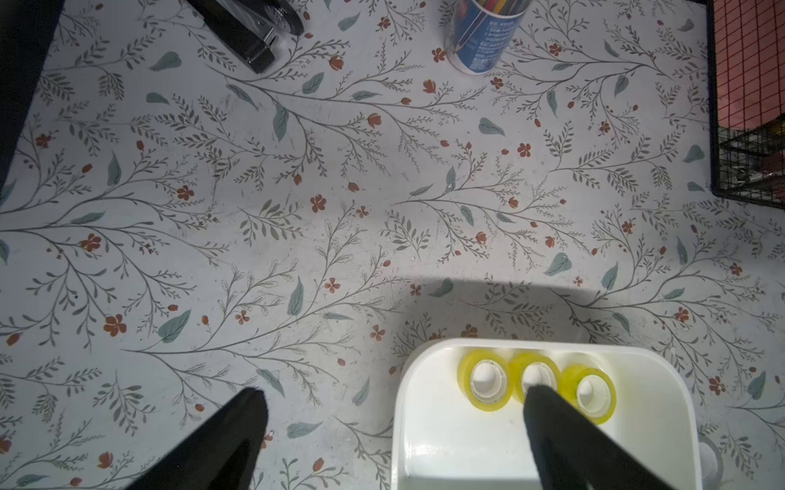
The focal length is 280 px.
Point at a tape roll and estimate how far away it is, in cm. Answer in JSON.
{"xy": [483, 370], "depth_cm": 27.3}
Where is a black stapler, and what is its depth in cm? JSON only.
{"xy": [246, 23], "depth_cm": 27.5}
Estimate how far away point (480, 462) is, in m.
0.262
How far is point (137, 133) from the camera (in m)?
0.274
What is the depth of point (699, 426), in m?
0.290
